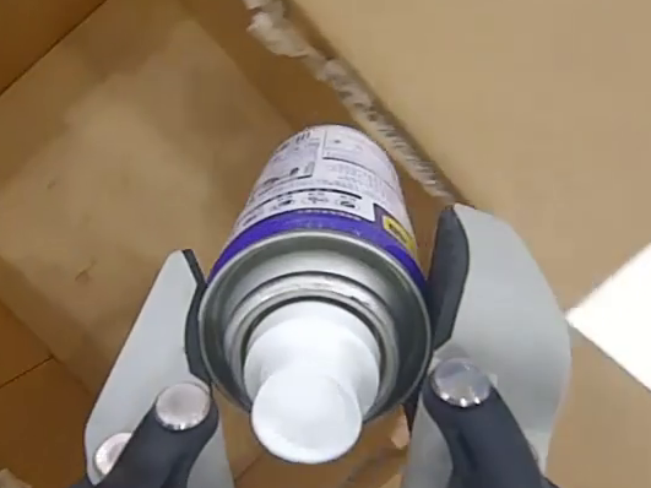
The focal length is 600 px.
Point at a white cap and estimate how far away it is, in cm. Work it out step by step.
Location: (310, 370)
Endpoints: (312, 301), (312, 462)
Span in the image = 462 - 301 = 161 px
Actual span ≈ 2.4 cm
Depth = focal length · actual span / span in the image = 600 · 2.4 / 161 = 8.9 cm
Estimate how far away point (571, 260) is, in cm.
25.8
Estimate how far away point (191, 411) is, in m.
0.088
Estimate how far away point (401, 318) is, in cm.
10.2
